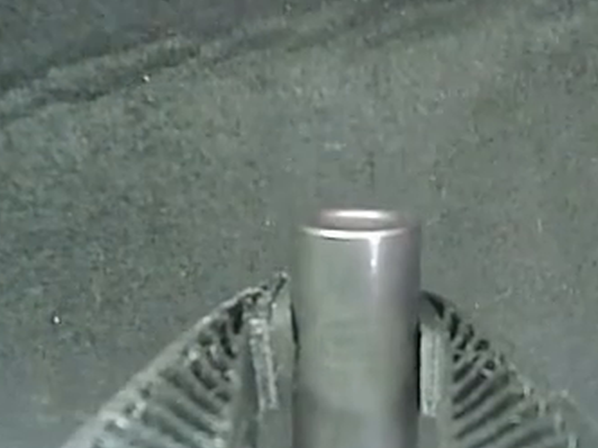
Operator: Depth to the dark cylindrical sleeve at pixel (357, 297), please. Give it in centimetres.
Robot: 11.8
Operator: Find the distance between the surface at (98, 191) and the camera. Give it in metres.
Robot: 0.199
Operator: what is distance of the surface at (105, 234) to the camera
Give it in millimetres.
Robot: 200
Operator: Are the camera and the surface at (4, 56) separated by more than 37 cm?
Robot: No
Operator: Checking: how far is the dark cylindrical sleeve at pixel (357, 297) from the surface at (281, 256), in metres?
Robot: 0.079
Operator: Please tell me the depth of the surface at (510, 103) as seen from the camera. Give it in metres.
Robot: 0.181
